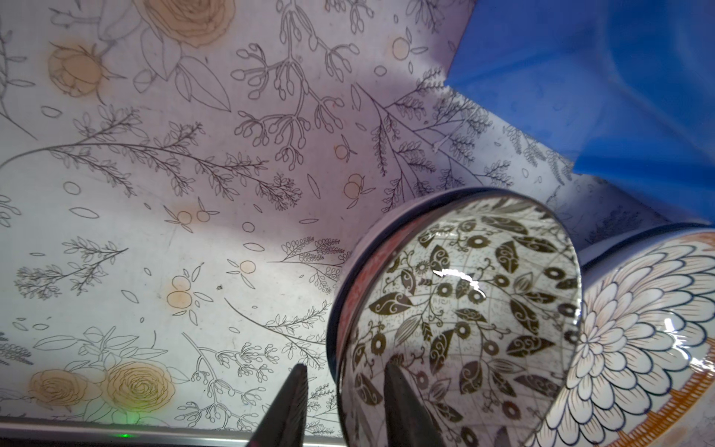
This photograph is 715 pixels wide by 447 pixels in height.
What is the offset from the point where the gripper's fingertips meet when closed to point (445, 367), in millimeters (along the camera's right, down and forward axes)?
(57, 20, 49)

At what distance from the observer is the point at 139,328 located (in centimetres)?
14.5

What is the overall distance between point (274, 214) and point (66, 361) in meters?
0.14

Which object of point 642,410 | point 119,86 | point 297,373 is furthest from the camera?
point 642,410

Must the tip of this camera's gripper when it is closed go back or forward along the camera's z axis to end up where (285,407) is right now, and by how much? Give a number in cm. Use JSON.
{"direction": "back", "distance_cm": 2.3}

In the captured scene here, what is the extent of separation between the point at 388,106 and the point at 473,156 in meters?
0.06

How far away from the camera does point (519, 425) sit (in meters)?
0.12

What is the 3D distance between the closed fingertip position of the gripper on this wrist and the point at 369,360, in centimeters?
3.7

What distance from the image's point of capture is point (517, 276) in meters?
0.13

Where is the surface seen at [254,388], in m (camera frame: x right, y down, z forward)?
(-0.064, 0.099, 0.174)

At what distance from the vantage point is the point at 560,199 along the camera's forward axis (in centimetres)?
17.3

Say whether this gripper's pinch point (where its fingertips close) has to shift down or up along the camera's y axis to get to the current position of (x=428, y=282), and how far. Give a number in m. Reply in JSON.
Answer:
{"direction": "up", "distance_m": 0.026}

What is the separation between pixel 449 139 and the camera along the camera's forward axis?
0.14 m

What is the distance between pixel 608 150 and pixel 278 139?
0.16m

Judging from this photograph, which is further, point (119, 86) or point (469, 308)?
point (469, 308)

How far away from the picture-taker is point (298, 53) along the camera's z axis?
0.12 meters

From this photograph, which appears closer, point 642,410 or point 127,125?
point 127,125

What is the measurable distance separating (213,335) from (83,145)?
0.365 ft

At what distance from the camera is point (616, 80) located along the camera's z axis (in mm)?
65

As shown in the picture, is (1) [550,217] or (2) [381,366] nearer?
(1) [550,217]

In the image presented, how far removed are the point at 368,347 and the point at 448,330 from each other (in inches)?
2.05

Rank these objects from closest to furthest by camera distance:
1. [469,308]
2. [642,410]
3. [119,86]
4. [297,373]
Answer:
[297,373]
[119,86]
[469,308]
[642,410]

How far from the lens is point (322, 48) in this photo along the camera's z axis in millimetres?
119

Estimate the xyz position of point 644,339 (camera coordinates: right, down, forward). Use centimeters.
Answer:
(25.4, 8.2, 21.4)

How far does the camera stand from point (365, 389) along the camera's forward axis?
117 mm

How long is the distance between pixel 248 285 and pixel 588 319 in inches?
9.93

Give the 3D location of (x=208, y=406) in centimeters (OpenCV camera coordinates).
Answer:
(-9.5, 10.9, 17.1)
